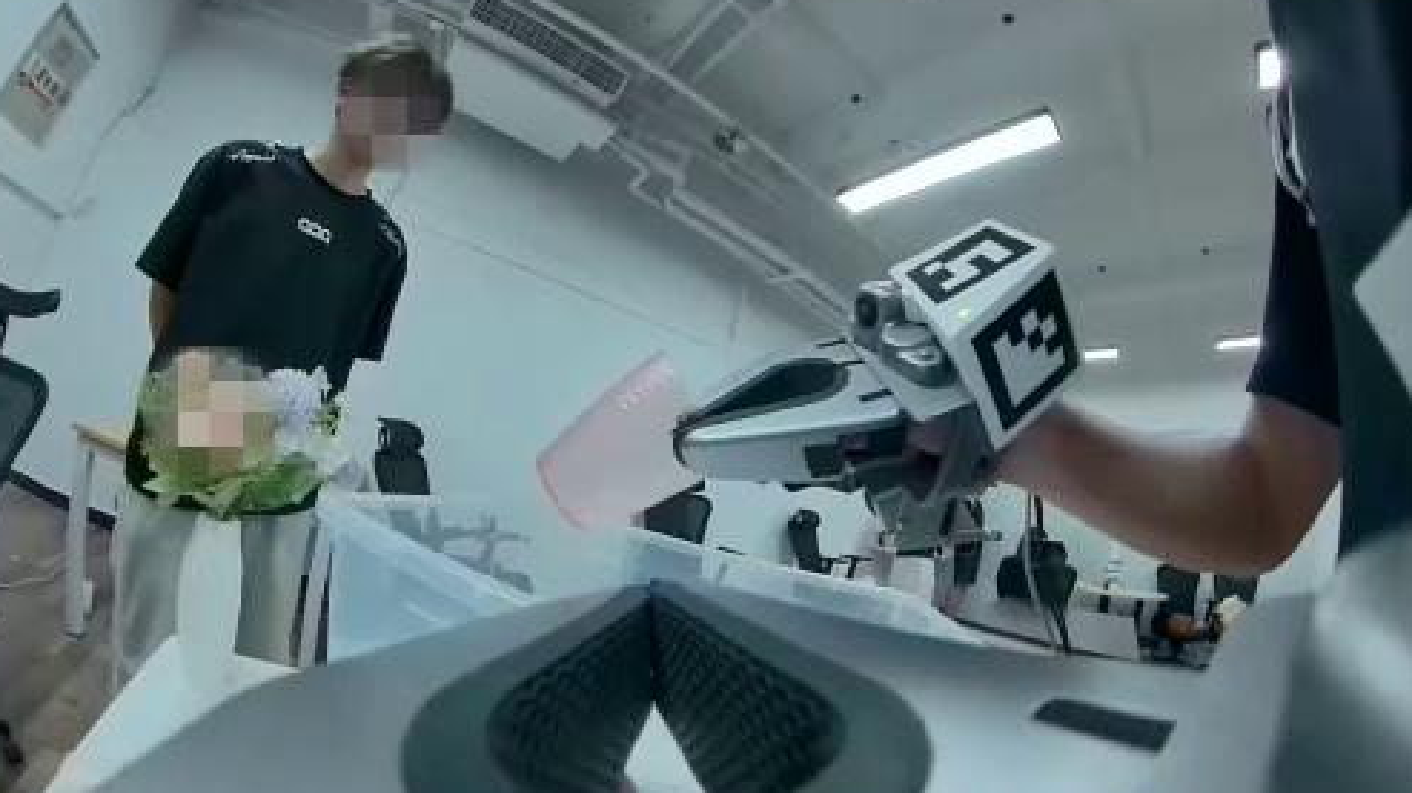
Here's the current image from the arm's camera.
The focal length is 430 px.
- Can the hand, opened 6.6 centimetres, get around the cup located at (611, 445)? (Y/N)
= N.
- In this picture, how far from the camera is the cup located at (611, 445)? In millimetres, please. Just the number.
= 229
